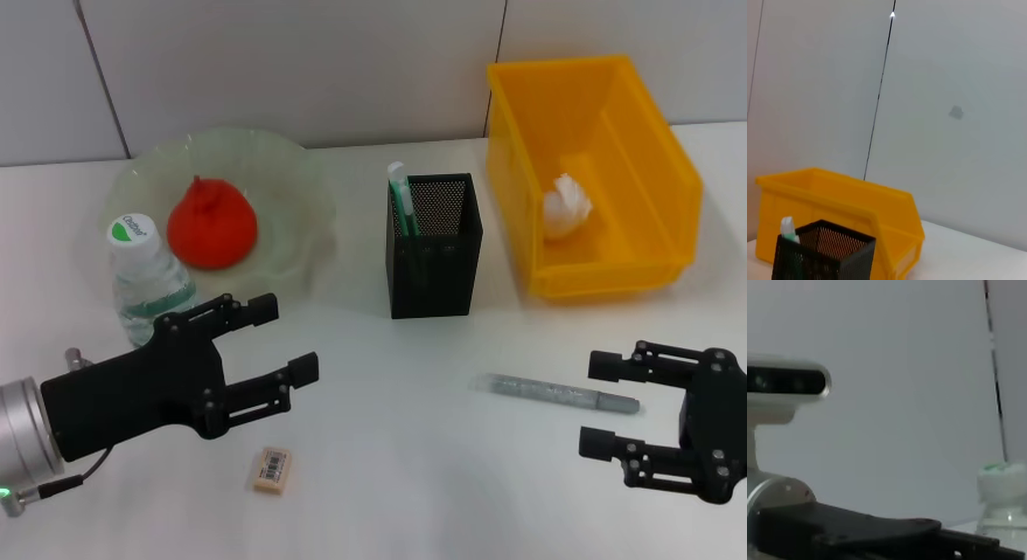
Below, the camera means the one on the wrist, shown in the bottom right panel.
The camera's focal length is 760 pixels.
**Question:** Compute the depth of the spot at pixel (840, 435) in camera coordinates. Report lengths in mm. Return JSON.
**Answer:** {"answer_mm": 973}

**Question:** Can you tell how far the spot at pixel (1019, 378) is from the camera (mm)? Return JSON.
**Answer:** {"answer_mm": 982}

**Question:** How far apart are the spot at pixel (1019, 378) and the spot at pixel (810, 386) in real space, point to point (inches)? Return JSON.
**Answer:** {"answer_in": 20.5}

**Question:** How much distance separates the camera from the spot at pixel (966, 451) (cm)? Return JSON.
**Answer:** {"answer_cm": 103.1}

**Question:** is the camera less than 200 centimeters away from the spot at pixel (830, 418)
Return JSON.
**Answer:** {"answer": true}

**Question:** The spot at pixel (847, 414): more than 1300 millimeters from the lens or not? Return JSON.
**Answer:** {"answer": false}

